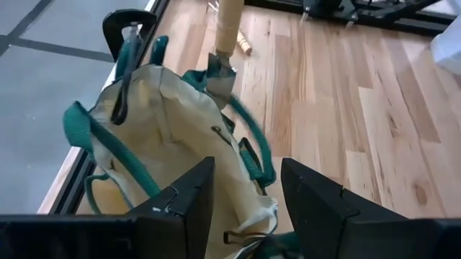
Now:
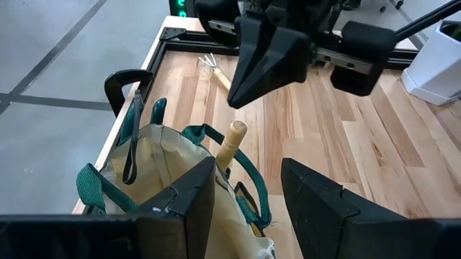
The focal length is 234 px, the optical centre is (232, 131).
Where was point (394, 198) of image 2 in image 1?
[403, 172]
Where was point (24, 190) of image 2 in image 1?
[26, 135]
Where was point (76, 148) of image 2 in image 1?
[77, 98]
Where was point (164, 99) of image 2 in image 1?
[166, 37]
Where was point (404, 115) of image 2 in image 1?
[427, 87]
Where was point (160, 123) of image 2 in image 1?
[159, 64]
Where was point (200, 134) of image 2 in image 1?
[202, 80]
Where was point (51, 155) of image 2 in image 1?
[52, 104]
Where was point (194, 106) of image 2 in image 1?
[200, 57]
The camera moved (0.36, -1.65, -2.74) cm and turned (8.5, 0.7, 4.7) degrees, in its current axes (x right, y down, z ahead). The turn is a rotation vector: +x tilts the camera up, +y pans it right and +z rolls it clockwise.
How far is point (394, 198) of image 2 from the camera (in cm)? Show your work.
In image 1: (403, 172)
Lens distortion: small
Corrected for the turn = (403, 172) rotated by (-8.5, -0.7, -4.7) degrees = (409, 194)
Parallax in x = 409 - 394 = 15 px
Pixels from centre = 409 - 232 = 177 px
Depth = (focal length · move right - pixels from centre · move ahead) / parallax = (234 · 0.36 - 177 · (-2.74)) / 15 = (84.24 - (-484.98)) / 15 = 569.22 / 15 = 37.9 cm
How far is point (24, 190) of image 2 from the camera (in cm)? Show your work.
In image 1: (26, 135)
Lens distortion: small
Corrected for the turn = (26, 135) rotated by (-8.5, -0.7, -4.7) degrees = (19, 188)
Parallax in x = 19 - 24 = -5 px, too small to triangulate
Estimated depth ≈ 122.0 cm
